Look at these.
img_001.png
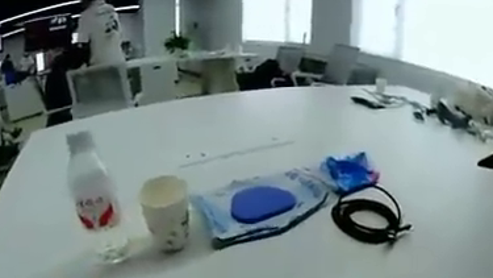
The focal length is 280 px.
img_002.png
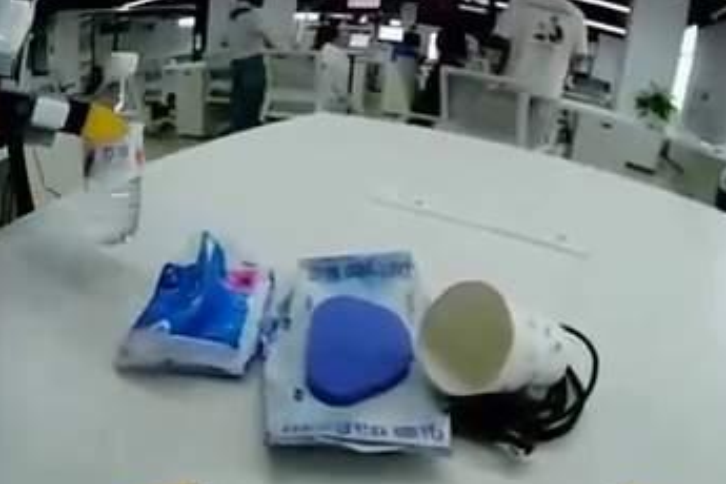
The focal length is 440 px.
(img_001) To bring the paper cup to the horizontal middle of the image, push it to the right.
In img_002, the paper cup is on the right.
